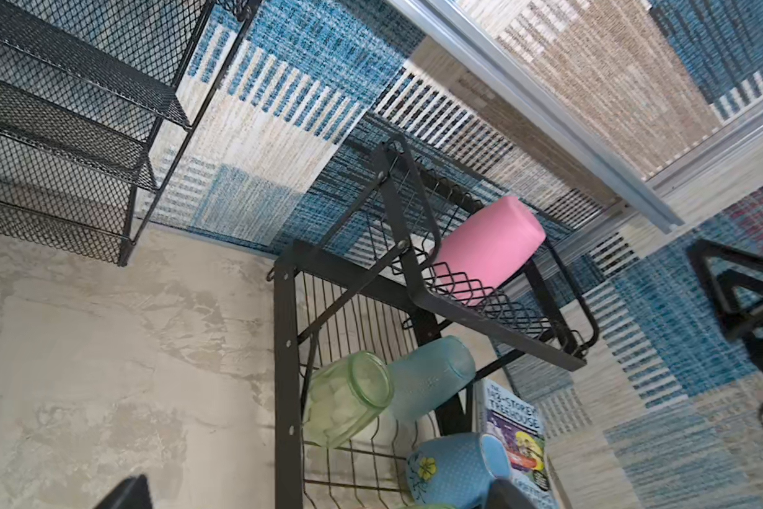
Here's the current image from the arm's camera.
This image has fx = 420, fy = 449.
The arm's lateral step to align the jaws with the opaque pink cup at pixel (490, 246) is 18.0 centimetres right.
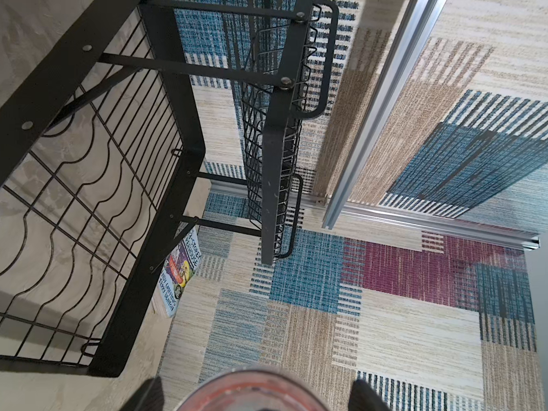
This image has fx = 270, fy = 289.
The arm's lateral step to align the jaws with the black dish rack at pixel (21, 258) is 23.9 centimetres left.
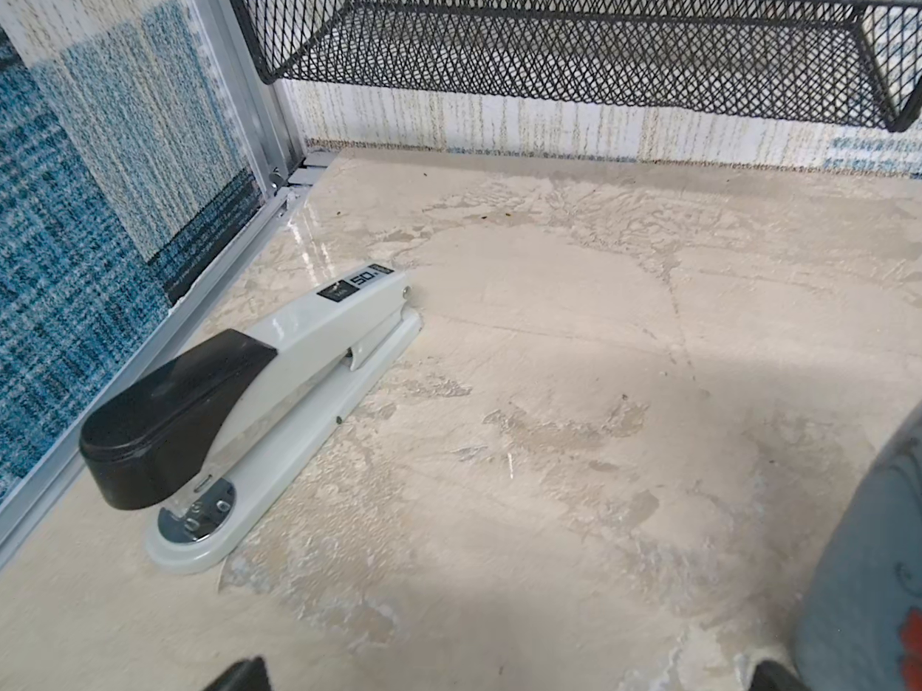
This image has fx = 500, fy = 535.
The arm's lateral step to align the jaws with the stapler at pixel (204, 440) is 10.7 centimetres left.
